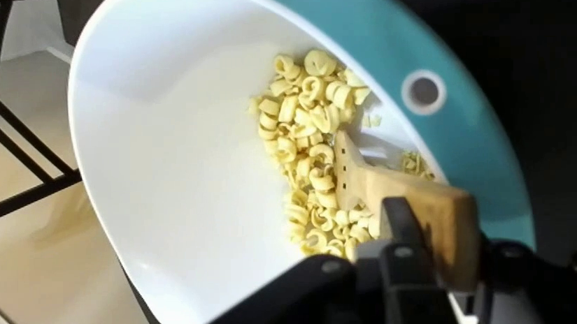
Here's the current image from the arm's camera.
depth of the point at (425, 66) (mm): 167
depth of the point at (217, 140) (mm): 405
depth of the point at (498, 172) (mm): 166
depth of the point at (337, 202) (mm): 404
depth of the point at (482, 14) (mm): 298
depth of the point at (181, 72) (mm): 341
